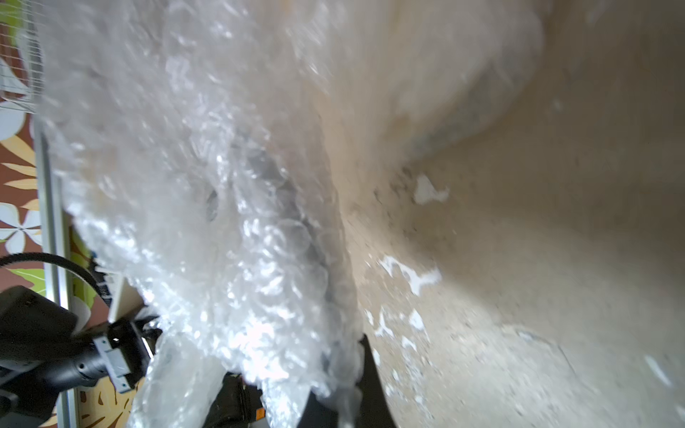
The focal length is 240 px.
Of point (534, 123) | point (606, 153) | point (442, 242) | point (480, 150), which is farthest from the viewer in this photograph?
point (442, 242)

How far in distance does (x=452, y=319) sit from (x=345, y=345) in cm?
12.5

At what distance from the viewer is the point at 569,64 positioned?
0.11 meters

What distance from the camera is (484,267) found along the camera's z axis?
14.9 centimetres

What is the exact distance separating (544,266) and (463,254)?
1.72 inches

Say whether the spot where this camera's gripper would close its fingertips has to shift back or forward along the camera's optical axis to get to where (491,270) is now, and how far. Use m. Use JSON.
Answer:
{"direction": "forward", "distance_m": 0.050}

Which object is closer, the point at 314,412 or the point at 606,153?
the point at 314,412

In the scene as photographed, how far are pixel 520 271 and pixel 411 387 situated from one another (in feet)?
0.44

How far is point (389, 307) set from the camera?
0.729 ft

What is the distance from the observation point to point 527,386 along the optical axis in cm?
13.1

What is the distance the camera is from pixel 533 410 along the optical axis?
0.421 ft

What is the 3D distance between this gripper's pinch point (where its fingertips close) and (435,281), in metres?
0.11

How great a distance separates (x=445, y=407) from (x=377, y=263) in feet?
0.37

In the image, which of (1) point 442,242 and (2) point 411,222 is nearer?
(1) point 442,242

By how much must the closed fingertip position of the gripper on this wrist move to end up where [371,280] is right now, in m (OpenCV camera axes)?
(0.032, 0.013, 0.150)

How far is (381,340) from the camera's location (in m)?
0.23

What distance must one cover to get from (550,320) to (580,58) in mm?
118

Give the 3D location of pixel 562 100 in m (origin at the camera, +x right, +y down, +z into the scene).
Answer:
(0.108, -0.051, 0.117)

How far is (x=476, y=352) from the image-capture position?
153 mm

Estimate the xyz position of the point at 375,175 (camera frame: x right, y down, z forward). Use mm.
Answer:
(35, -35, 236)

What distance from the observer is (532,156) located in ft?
0.42

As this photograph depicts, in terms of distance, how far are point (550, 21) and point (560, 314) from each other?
5.35 inches

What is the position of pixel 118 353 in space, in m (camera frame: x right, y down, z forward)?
(-0.225, 0.133, 0.244)

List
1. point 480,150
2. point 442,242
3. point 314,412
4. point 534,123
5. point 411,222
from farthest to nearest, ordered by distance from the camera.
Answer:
point 411,222, point 442,242, point 480,150, point 534,123, point 314,412

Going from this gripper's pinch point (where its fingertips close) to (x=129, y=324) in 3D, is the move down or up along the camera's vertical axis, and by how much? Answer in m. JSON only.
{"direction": "down", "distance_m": 0.058}

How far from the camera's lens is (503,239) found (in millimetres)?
139

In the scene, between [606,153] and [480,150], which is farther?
[480,150]
